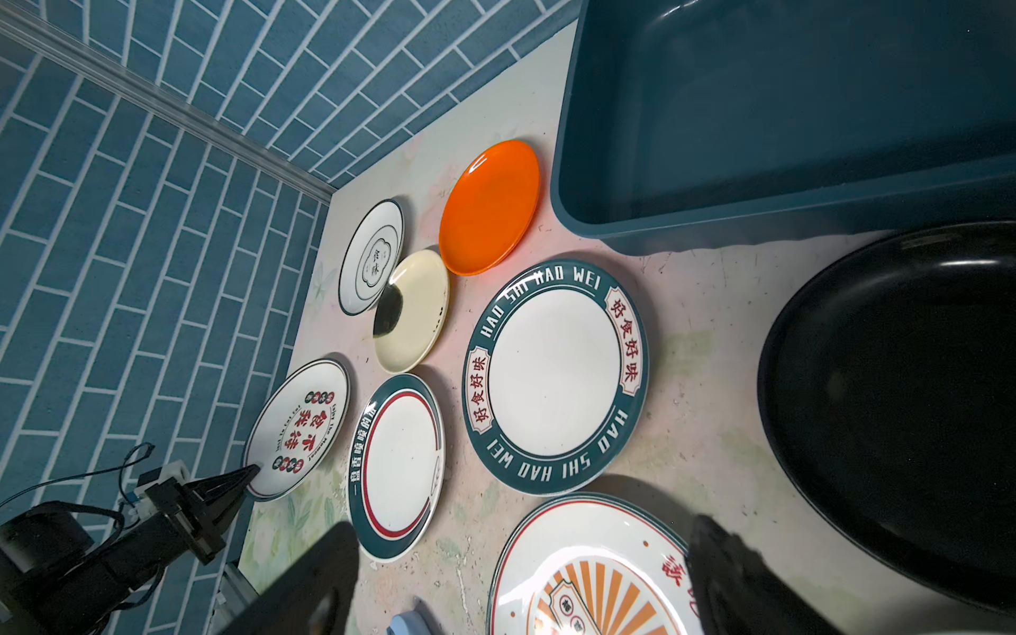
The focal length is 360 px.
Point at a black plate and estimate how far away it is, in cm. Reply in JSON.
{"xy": [887, 366], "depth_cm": 17.5}
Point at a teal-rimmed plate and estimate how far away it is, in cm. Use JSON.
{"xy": [397, 448], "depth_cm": 41.8}
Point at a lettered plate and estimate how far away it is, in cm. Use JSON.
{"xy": [555, 371], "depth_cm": 30.3}
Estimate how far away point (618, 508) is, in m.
0.233
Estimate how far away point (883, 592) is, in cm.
16.4
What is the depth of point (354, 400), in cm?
51.7
